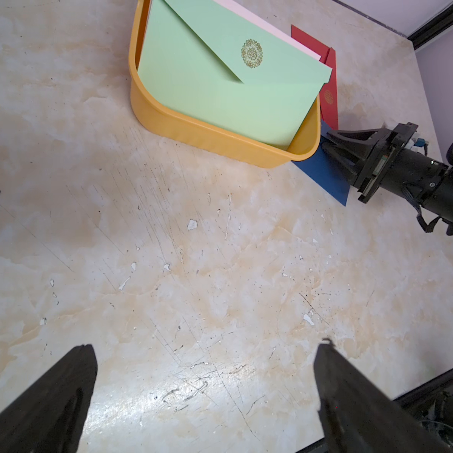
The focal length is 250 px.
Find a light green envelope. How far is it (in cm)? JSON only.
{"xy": [217, 68], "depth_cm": 28.3}
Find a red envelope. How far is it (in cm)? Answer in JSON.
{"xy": [328, 93], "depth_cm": 46.3}
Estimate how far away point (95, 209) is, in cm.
26.0
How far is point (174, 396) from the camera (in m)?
0.259
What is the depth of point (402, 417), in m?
0.062
